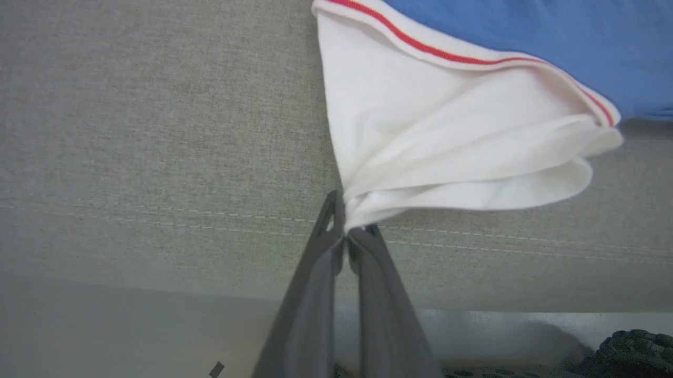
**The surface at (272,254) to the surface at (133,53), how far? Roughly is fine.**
Somewhere around 13 centimeters.

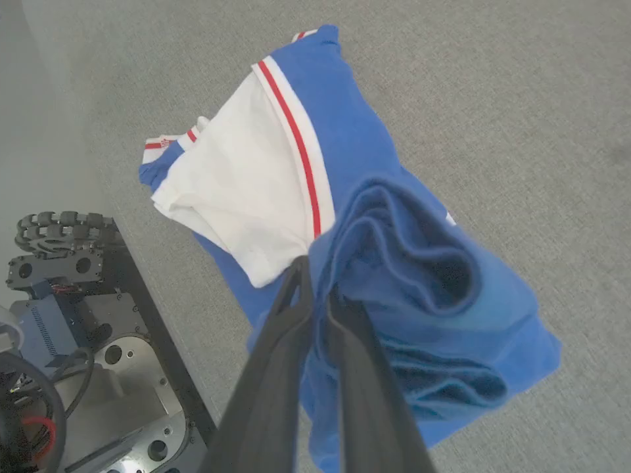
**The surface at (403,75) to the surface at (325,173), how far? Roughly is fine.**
Somewhere around 11 centimeters.

